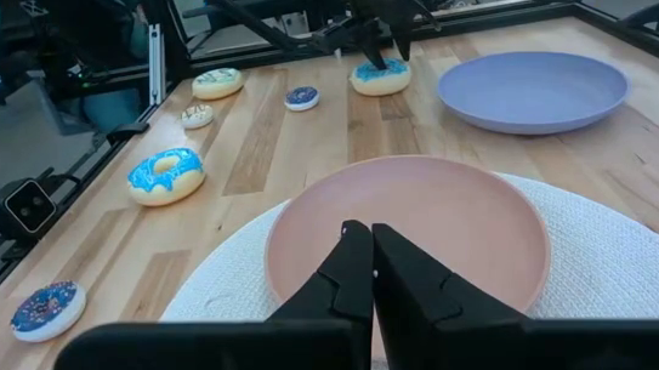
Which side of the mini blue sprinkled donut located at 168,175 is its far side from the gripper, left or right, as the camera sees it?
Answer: left
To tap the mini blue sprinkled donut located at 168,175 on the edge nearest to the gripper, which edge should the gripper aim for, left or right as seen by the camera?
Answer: right
